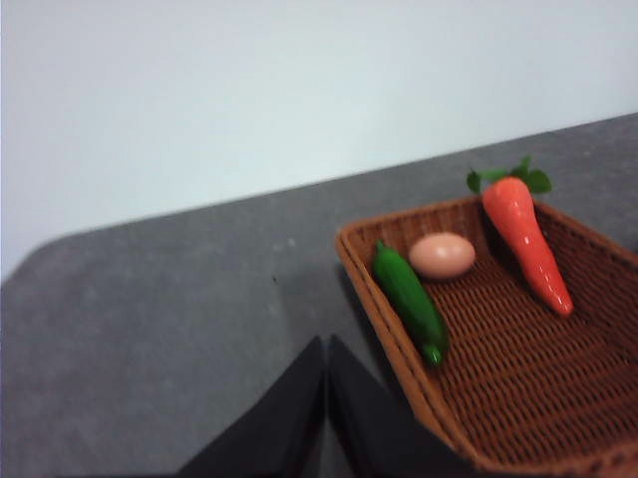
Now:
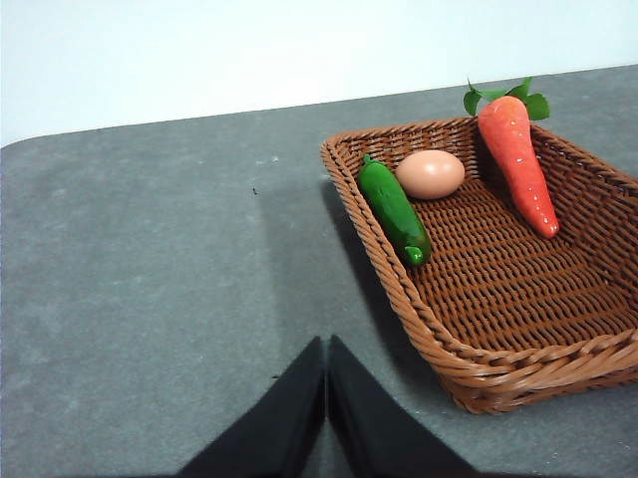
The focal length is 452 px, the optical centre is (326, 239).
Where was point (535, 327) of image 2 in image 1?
[559, 416]
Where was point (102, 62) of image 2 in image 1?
[126, 163]
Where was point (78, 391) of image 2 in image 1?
out of view
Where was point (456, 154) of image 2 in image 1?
[464, 234]
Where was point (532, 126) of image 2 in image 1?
[536, 205]
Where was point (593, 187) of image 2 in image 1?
[602, 265]
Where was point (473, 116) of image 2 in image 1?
[477, 194]
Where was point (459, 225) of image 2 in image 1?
[474, 307]
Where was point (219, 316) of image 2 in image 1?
hidden
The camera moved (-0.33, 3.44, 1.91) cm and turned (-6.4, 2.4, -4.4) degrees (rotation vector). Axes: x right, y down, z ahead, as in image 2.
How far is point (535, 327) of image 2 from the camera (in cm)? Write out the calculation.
Same point in image 1: (559, 416)
Lens distortion: small
With the camera's turn undone = (559, 416) rotated by (6.4, -2.4, 4.4) degrees = (516, 373)
Parallax in y = 373 - 327 = 46 px
Pixels from centre = 373 - 239 = 134 px
Depth = (focal length · move down - pixels from centre · move ahead) / parallax = (452 · 3.44 - 134 · 1.91) / 46 = (1554.88 - 255.94) / 46 = 1298.94 / 46 = 28.2 cm
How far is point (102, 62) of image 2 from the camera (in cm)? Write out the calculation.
Same point in image 1: (126, 163)
Lens distortion: small
With the camera's turn undone = (126, 163) rotated by (6.4, -2.4, 4.4) degrees = (106, 91)
Parallax in y = 91 - 62 = 29 px
Pixels from centre = 91 - 239 = -148 px
Depth = (focal length · move down - pixels from centre · move ahead) / parallax = (452 · 3.44 - (-148) · 1.91) / 29 = (1554.88 - (-282.68)) / 29 = 1837.56 / 29 = 63.4 cm
